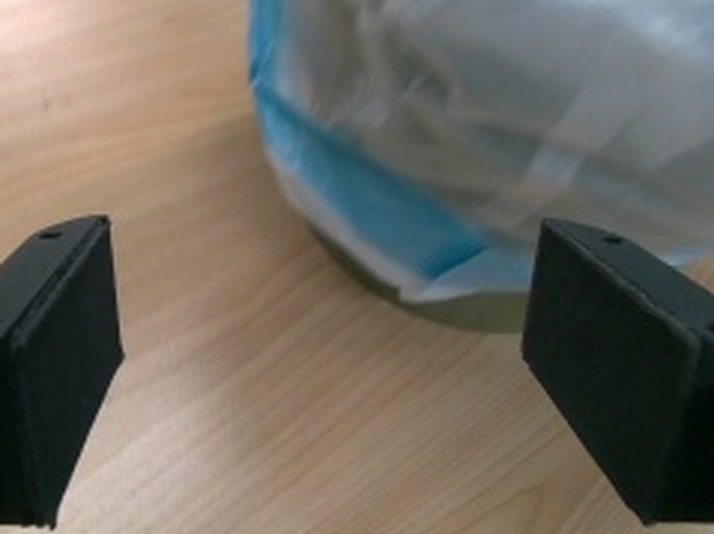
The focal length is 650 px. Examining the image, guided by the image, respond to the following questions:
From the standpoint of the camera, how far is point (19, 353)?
0.070 metres

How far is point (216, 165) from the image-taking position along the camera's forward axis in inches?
11.59

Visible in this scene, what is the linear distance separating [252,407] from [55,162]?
0.141 m

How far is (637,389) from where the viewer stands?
8.7 centimetres

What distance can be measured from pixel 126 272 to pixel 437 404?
0.133 m

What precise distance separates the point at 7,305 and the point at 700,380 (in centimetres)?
8.2

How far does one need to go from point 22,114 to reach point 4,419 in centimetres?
25.7

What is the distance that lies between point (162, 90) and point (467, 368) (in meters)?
0.195

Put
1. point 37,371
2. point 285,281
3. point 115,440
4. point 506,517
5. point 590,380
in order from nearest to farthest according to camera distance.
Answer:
point 37,371 < point 590,380 < point 115,440 < point 506,517 < point 285,281

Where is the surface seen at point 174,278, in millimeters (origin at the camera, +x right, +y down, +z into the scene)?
(-74, 5, 256)

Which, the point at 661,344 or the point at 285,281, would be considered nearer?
the point at 661,344

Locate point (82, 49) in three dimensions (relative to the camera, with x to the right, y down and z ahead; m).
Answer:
(-0.139, -0.111, 0.316)

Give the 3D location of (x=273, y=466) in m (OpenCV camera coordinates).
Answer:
(-0.030, 0.070, 0.225)

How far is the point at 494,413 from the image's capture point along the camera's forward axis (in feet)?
0.848

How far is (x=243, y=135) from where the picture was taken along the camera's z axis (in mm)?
308

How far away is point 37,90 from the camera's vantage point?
294mm

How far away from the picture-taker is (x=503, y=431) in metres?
0.255

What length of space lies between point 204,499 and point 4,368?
16.0cm

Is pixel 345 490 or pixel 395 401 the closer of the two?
pixel 345 490

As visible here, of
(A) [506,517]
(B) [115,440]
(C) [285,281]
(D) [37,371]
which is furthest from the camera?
(C) [285,281]

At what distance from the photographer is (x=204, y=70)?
1.075 feet

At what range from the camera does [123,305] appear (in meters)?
0.244
